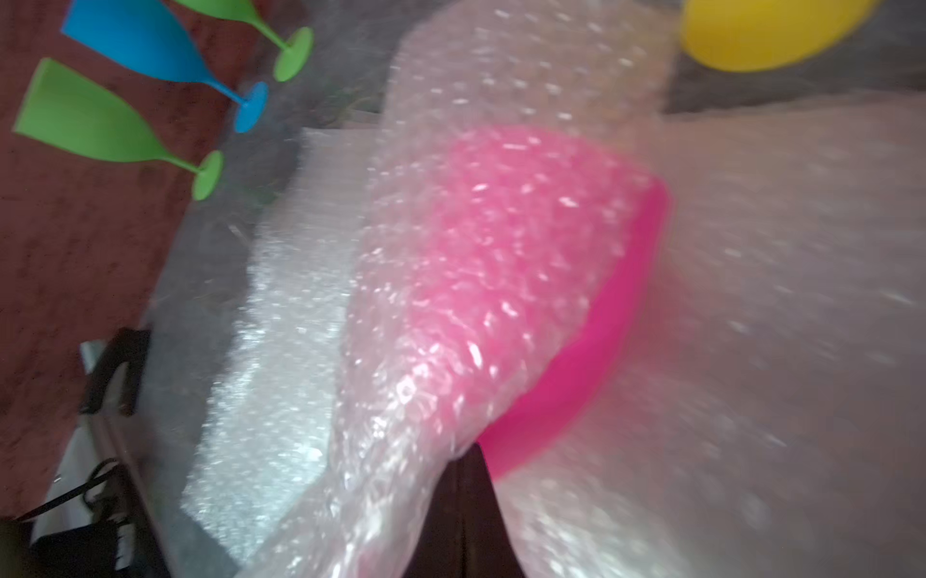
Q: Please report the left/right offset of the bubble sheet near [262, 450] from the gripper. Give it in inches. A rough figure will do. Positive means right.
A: -5
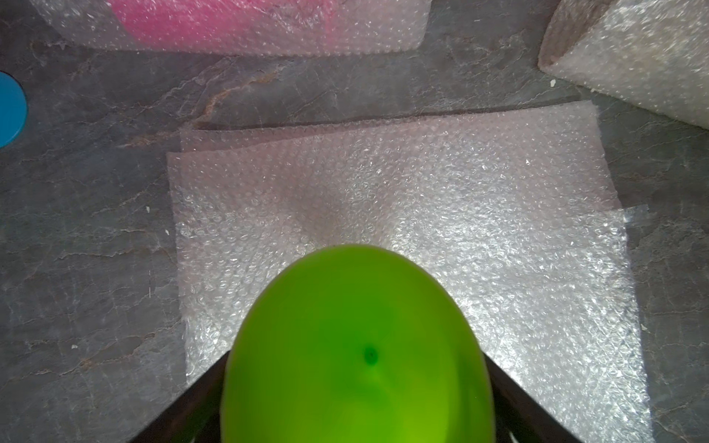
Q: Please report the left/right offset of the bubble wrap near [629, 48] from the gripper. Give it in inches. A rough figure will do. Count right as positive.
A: 9
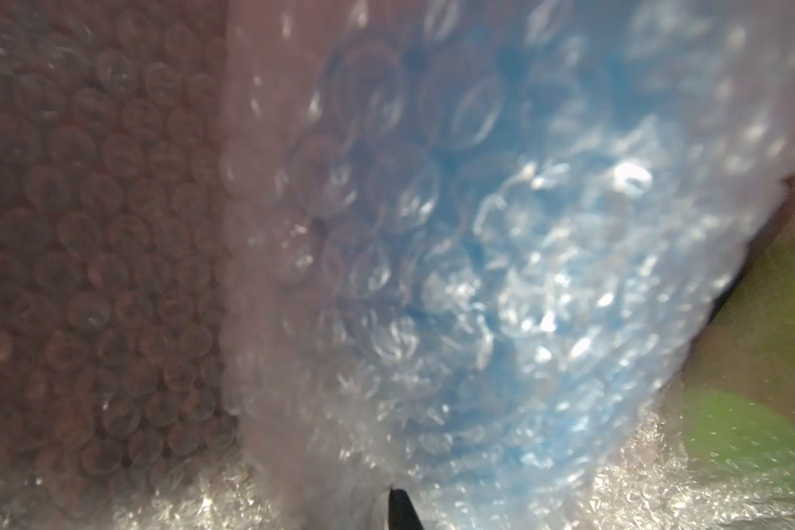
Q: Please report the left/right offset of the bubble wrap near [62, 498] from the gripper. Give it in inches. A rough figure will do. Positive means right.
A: -3
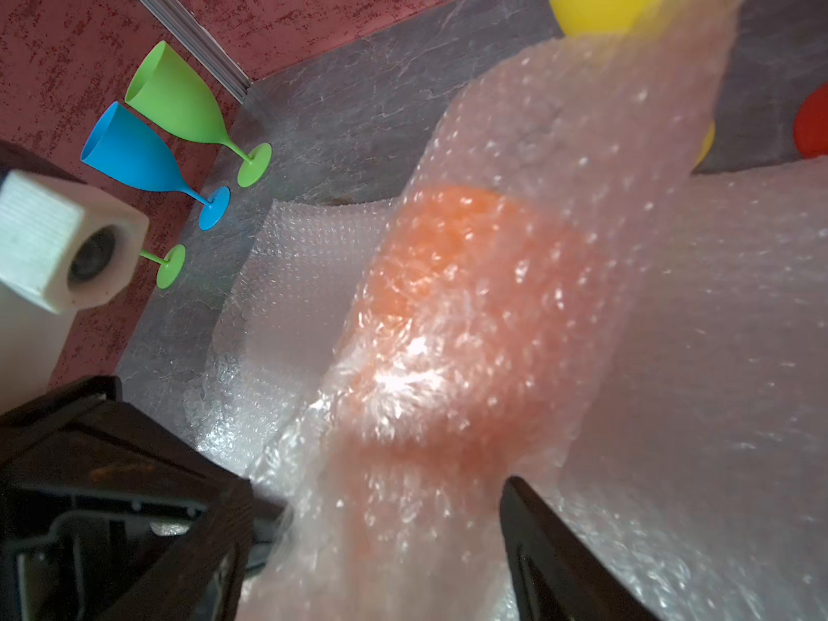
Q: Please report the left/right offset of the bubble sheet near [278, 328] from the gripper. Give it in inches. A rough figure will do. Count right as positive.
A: -3
